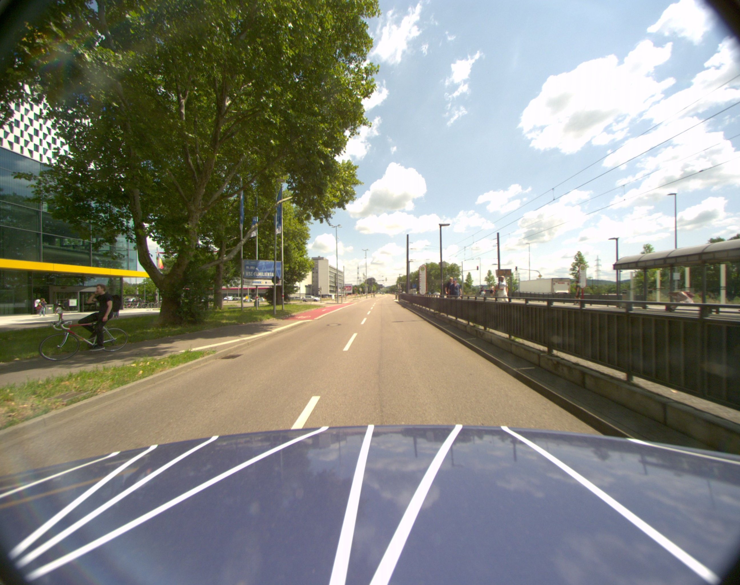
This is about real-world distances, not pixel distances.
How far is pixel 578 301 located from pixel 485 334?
15.5 metres

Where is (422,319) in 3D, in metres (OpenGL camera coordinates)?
(2.81, -1.34, -14.32)

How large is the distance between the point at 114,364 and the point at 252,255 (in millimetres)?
26232

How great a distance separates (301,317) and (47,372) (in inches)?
530

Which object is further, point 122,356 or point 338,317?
point 338,317

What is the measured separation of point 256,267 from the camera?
849 inches

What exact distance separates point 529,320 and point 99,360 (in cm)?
1059

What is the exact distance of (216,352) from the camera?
7460 millimetres

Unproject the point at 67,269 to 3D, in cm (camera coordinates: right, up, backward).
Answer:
(-3158, 269, -2701)

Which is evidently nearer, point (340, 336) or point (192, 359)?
point (192, 359)

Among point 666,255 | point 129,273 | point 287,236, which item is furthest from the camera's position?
point 129,273

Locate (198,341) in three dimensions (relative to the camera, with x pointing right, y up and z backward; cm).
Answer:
(-617, -164, -927)

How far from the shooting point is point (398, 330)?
11183 mm

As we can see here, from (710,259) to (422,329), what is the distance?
12.4m

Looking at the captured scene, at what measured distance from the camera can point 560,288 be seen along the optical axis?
3858 cm

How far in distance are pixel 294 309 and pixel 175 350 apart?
17110 millimetres

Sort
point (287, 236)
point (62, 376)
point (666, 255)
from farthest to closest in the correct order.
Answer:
point (287, 236)
point (666, 255)
point (62, 376)

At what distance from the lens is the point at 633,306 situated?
1540cm

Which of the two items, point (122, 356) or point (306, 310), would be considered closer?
point (122, 356)

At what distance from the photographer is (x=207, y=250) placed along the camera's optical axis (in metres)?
28.6

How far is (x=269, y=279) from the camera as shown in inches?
872

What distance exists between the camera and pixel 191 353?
7.37 meters

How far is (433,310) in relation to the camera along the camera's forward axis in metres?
14.3
